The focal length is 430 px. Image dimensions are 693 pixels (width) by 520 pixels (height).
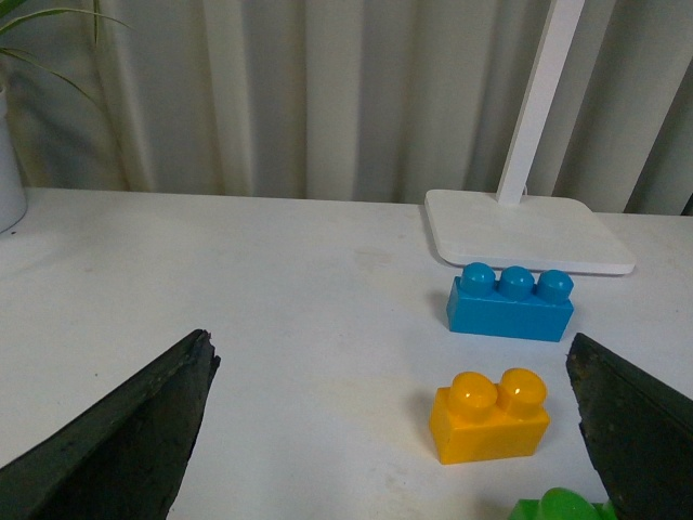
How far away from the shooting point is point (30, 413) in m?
0.29

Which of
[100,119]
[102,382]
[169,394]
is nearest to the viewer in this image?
[169,394]

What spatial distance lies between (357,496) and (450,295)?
0.20 meters

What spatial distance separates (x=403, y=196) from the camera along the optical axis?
673 millimetres

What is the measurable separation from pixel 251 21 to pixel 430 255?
13.99 inches

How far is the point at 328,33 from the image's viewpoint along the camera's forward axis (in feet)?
1.73

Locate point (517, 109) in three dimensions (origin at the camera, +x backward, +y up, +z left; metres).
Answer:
(-0.594, 0.216, -0.236)

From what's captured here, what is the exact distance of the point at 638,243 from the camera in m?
0.54

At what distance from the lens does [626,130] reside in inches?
22.34

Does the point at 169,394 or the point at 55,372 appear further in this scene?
the point at 55,372

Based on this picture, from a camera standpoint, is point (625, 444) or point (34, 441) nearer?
point (625, 444)

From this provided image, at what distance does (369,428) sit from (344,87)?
0.44 m

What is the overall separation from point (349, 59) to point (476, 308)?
36.3 cm

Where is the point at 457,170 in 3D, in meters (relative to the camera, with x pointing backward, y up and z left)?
(-0.625, 0.138, -0.161)

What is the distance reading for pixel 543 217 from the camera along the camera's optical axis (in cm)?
54.5

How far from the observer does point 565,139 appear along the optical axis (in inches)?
22.61

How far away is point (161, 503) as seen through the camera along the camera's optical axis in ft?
0.26

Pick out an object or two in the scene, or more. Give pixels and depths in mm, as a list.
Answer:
- yellow block [489,414]: 252 mm
